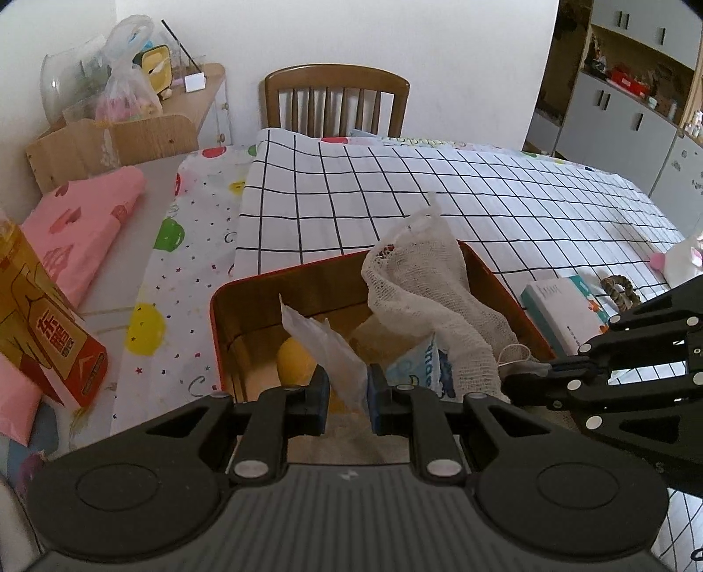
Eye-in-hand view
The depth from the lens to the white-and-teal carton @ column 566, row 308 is 24.7 cm.
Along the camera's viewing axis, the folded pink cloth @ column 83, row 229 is 28.1 cm out.
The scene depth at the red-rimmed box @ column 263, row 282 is 19.7 cm.
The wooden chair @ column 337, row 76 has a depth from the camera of 85.6 cm.
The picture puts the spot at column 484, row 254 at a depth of 32.1 cm.
